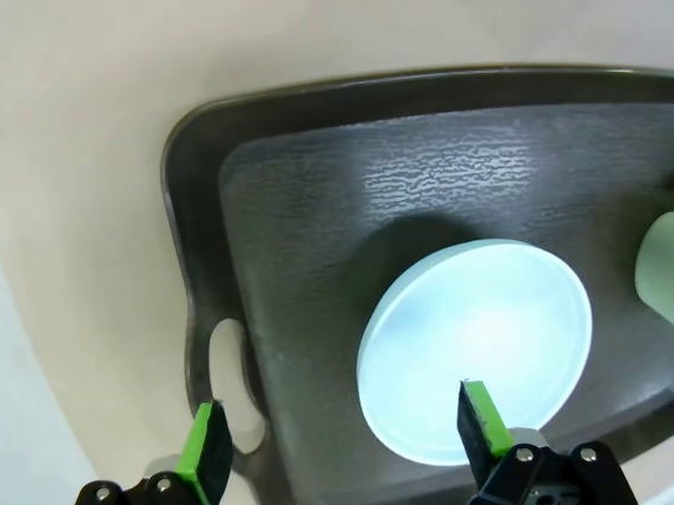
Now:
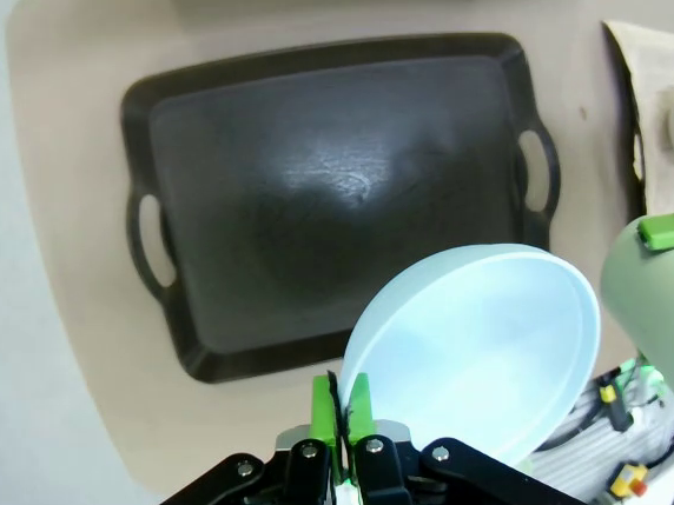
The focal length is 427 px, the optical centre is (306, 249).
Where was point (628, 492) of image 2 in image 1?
out of view
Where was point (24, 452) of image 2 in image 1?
out of view
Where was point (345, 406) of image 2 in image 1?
on the gripper
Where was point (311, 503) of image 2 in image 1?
on the gripper
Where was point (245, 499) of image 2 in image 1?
on the gripper
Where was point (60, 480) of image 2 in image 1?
out of view
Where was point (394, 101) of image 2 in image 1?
[635, 182]
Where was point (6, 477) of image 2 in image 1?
out of view
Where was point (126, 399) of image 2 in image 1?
out of view
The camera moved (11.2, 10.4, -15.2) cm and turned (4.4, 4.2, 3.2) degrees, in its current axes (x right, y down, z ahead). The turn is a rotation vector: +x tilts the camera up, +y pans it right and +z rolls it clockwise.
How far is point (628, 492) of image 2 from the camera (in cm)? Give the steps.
Same point in image 1: out of view, so can't triangulate
Depth by eye ≈ 69.8 cm
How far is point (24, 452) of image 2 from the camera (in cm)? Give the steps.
Same point in image 1: out of view, so can't triangulate
Depth by eye ≈ 38.7 cm
